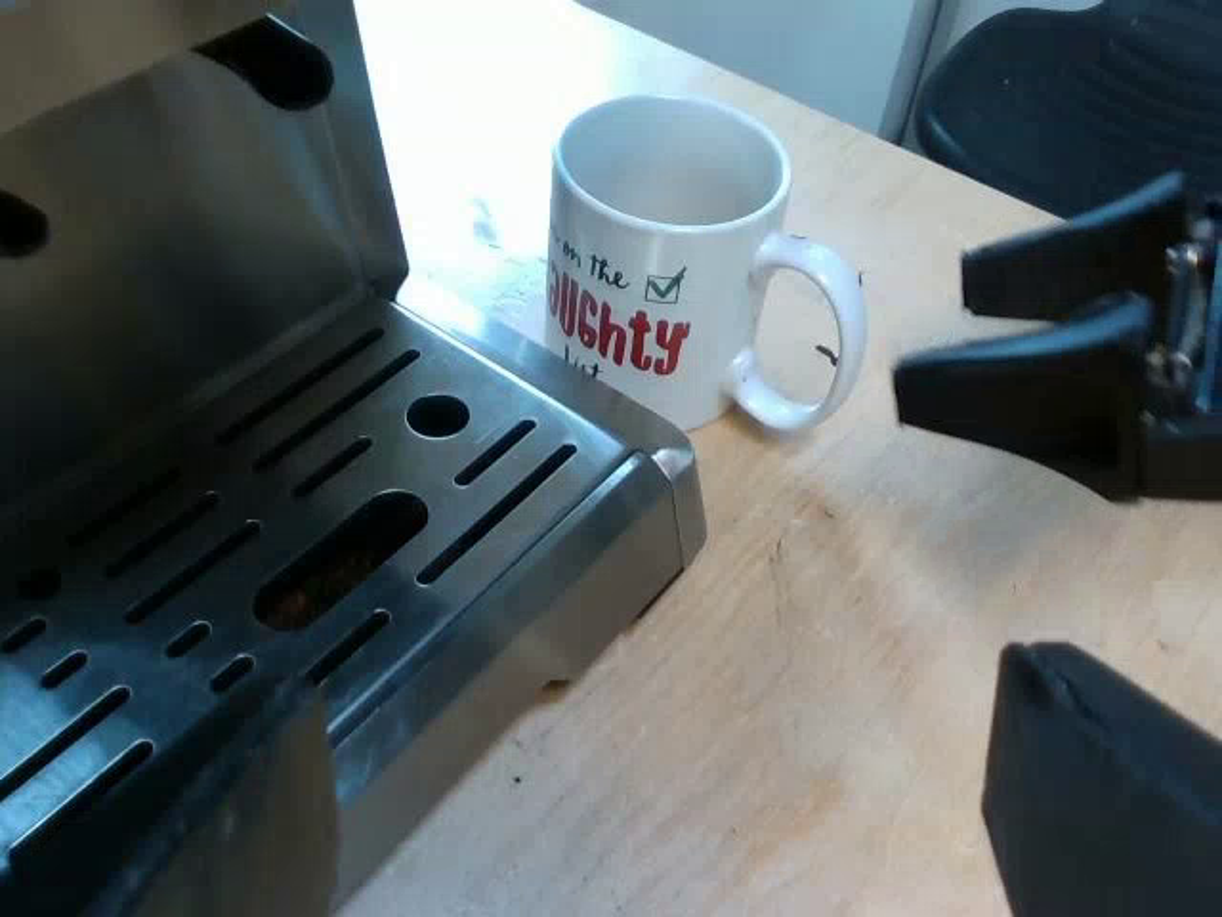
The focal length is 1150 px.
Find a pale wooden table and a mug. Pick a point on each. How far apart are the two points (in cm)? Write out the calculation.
Pale wooden table: at (841, 631), depth: about 38.0 cm
Mug: at (659, 249), depth: about 36.4 cm
Difference in the image plane: about 13.6 cm
Depth difference = 38.0 - 36.4 = 1.6 cm
Straight-line distance = sqrt(difference in the image plane^2 + depth difference^2) = sqrt(13.6^2 + 1.6^2) = 13.7 cm
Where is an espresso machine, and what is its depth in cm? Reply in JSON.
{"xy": [191, 249], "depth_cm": 31.3}
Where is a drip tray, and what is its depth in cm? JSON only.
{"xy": [478, 478], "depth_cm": 33.1}
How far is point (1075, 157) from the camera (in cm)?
93.9
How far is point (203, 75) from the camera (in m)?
0.29
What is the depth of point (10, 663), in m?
0.28
